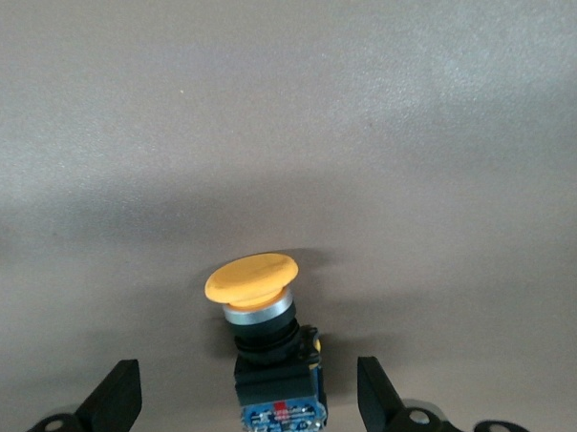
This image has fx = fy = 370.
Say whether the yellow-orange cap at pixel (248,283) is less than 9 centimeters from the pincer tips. Yes.
